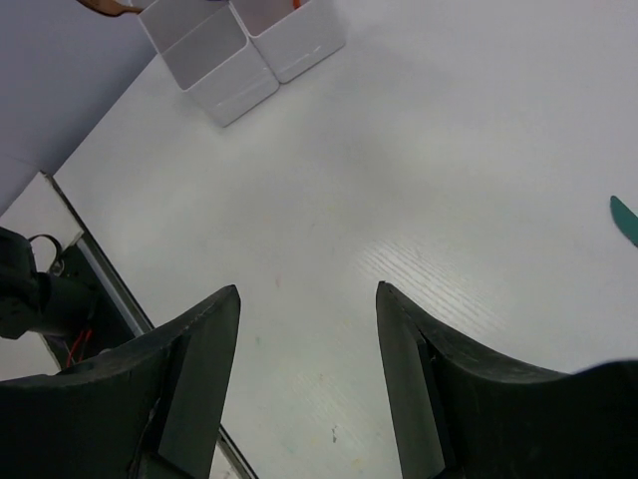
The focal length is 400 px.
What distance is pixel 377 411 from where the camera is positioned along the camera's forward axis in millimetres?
300

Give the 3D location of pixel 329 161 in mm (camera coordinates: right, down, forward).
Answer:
(9, -83, 402)

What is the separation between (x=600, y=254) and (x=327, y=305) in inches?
8.33

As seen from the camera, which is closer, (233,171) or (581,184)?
(581,184)

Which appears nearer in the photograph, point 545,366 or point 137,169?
point 545,366

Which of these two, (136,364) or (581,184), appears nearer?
(136,364)

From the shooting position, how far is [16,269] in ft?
1.156

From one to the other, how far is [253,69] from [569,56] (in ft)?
1.007

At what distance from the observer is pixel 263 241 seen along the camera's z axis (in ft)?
1.303

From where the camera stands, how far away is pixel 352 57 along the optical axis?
0.443 metres

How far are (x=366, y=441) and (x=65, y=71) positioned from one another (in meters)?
0.633

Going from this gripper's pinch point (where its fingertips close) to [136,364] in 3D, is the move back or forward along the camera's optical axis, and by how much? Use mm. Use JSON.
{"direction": "back", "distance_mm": 75}

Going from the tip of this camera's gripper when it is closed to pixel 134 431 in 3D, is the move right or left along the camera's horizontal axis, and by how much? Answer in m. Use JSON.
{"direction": "left", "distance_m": 0.026}

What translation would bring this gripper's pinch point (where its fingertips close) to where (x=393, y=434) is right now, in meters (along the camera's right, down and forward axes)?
(0.059, 0.123, 0.141)

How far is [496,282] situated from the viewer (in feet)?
0.984

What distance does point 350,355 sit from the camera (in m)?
0.323

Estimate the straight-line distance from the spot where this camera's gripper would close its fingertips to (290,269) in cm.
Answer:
22.6

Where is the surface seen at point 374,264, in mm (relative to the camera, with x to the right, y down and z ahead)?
(46, 20, 343)

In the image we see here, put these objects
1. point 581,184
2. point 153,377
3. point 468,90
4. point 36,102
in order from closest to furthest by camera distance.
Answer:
1. point 153,377
2. point 581,184
3. point 468,90
4. point 36,102

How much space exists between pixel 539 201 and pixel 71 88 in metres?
0.645

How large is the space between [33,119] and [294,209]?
0.461 m

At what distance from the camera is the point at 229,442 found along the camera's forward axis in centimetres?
33.8

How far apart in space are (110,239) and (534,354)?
18.56 inches

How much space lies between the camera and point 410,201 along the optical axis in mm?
352

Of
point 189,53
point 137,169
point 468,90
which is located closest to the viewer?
point 468,90

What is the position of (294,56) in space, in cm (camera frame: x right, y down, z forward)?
(-2.9, -20.8, 44.0)

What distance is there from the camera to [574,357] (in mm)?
264
